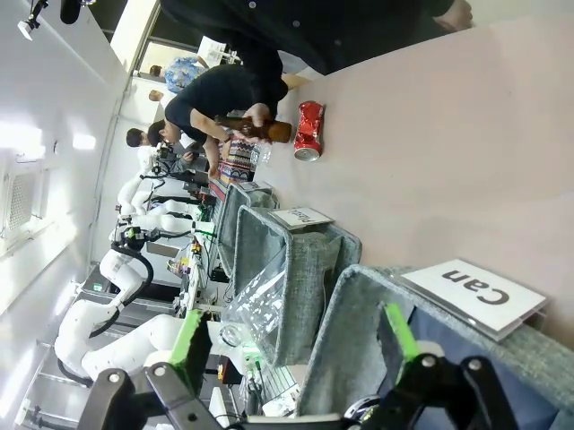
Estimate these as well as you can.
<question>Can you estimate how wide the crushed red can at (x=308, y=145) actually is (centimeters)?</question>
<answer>Roughly 4.9 cm</answer>
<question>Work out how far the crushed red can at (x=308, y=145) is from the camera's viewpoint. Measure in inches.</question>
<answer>Roughly 24.4 in</answer>
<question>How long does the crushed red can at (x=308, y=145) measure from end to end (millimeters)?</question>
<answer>Roughly 128 mm</answer>
